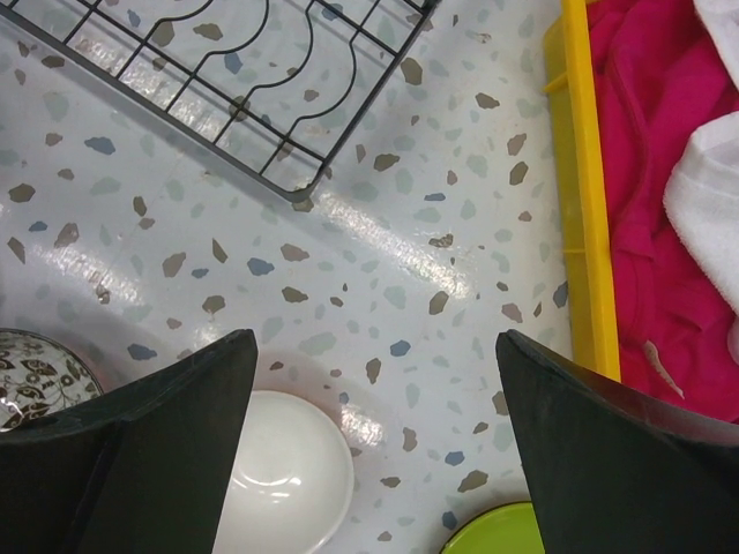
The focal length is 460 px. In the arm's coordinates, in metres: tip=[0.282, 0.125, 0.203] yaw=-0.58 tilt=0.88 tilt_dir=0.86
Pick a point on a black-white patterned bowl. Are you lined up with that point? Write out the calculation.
Black-white patterned bowl: at (44, 380)
Where the gripper would land, going straight down: (338, 307)
Offset right in the image ≈ -0.198 m
Offset up in the image ≈ -0.048 m
Image right, in the arm's axes = (cos(yaw), sin(yaw)) = (cos(-0.58), sin(-0.58)) = (0.836, -0.548)
Image up, in the arm's axes = (-sin(yaw), cos(yaw)) = (0.548, 0.836)
Move = offset right · image right + offset up · image up = -0.198 · (0.836, -0.548) + (-0.048) · (0.548, 0.836) = (-0.192, 0.068) m
New position = tip + move = (0.282, 0.125) + (-0.192, 0.068) = (0.090, 0.193) m
Distance to move = √((-0.192)² + 0.068²) = 0.204 m
Lined up (within 0.02 m)? 0.204 ≥ 0.02, so no
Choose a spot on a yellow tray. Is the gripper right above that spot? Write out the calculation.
Yellow tray: at (570, 89)
Where the gripper would land, going straight down: (338, 307)
Offset right in the image ≈ 0.152 m
Offset up in the image ≈ 0.147 m
Image right, in the arm's axes = (cos(yaw), sin(yaw)) = (cos(-0.58), sin(-0.58)) = (0.836, -0.548)
Image up, in the arm's axes = (-sin(yaw), cos(yaw)) = (0.548, 0.836)
Move = offset right · image right + offset up · image up = 0.152 · (0.836, -0.548) + 0.147 · (0.548, 0.836) = (0.208, 0.040) m
New position = tip + move = (0.282, 0.125) + (0.208, 0.040) = (0.490, 0.165) m
Distance to move = √(0.208² + 0.040²) = 0.212 m
Lined up (within 0.02 m)? 0.212 ≥ 0.02, so no
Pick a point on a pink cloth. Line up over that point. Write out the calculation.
Pink cloth: at (663, 83)
Where the gripper would land, going straight down: (338, 307)
Offset right in the image ≈ 0.211 m
Offset up in the image ≈ 0.150 m
Image right, in the arm's axes = (cos(yaw), sin(yaw)) = (cos(-0.58), sin(-0.58)) = (0.836, -0.548)
Image up, in the arm's axes = (-sin(yaw), cos(yaw)) = (0.548, 0.836)
Move = offset right · image right + offset up · image up = 0.211 · (0.836, -0.548) + 0.150 · (0.548, 0.836) = (0.259, 0.010) m
New position = tip + move = (0.282, 0.125) + (0.259, 0.010) = (0.541, 0.135) m
Distance to move = √(0.259² + 0.010²) = 0.259 m
Already lined up (within 0.02 m)? 0.259 ≥ 0.02, so no
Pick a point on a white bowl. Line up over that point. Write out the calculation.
White bowl: at (289, 496)
Where the gripper would land, going straight down: (338, 307)
Offset right in the image ≈ -0.036 m
Offset up in the image ≈ -0.143 m
Image right, in the arm's axes = (cos(yaw), sin(yaw)) = (cos(-0.58), sin(-0.58)) = (0.836, -0.548)
Image up, in the arm's axes = (-sin(yaw), cos(yaw)) = (0.548, 0.836)
Move = offset right · image right + offset up · image up = -0.036 · (0.836, -0.548) + (-0.143) · (0.548, 0.836) = (-0.108, -0.100) m
New position = tip + move = (0.282, 0.125) + (-0.108, -0.100) = (0.174, 0.025) m
Distance to move = √((-0.108)² + (-0.100)²) = 0.147 m
Already lined up (within 0.02 m)? 0.147 ≥ 0.02, so no
